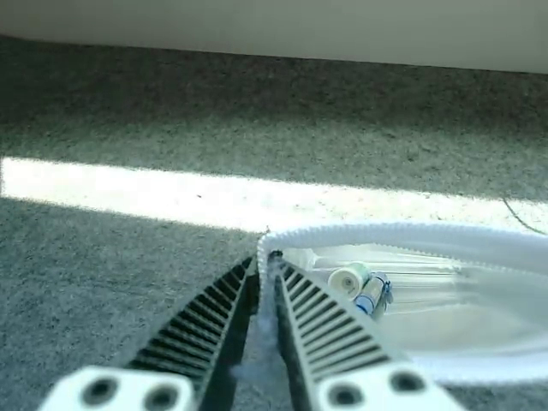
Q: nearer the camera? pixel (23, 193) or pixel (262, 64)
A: Going with pixel (23, 193).
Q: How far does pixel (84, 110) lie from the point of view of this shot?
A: Estimated at 315 millimeters.
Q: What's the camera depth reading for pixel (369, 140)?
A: Looks like 310 millimeters.
